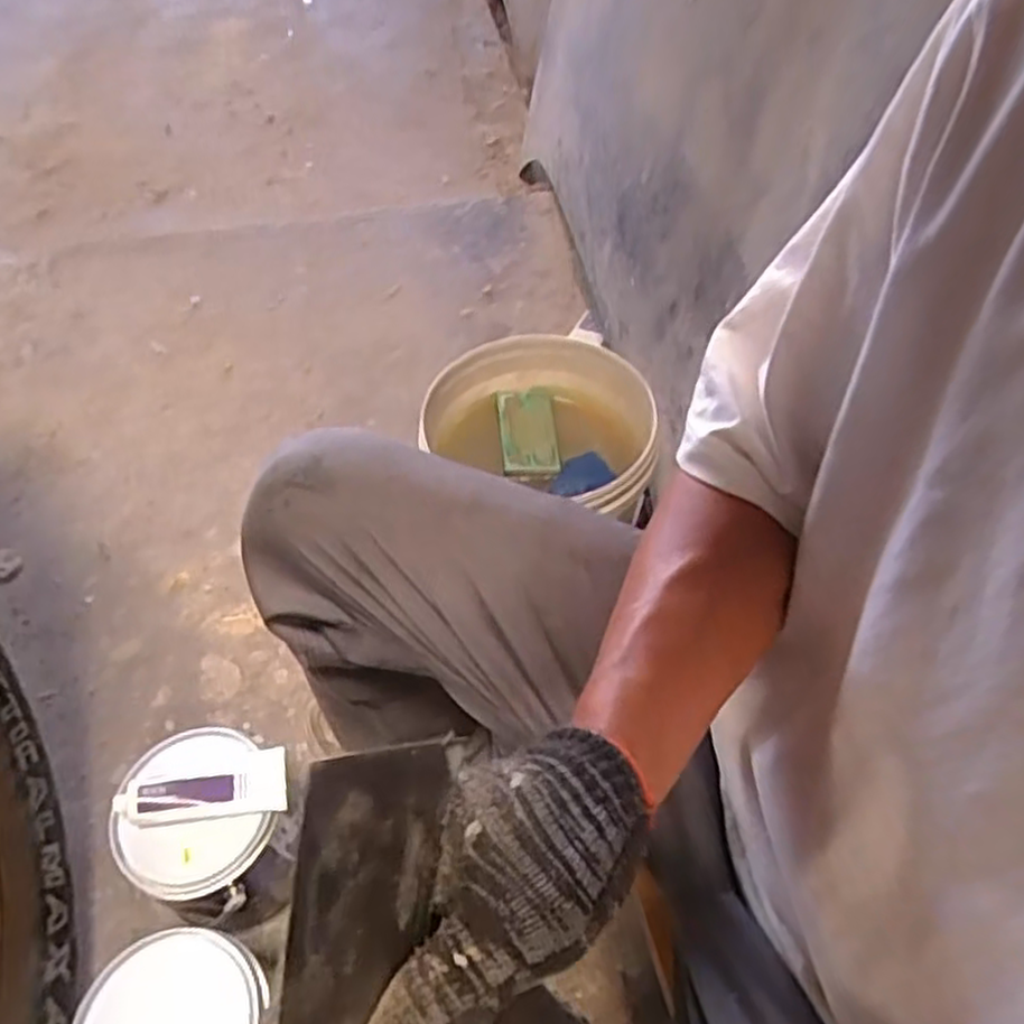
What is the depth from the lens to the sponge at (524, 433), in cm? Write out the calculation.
Edge pixels: (523, 389), (534, 479)
Actual size parallel to the image plane ≈ 10.7 cm
Apparent size = √((534 − 523)² + (479 − 389)²) = 91 px
Focal length ≈ 810 px
Depth = focal length × actual size ÷ apparent size = 810 × 10.7 ÷ 91 = 95.2 cm
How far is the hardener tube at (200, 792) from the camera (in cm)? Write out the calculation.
Edge pixels: (113, 798), (287, 779)
Actual size parallel to the image plane ≈ 15.0 cm
Apparent size = √((287 − 113)² + (798 − 779)²) = 175 px
Depth = focal length × actual size ÷ apparent size = 810 × 15.0 ÷ 175 = 69.4 cm
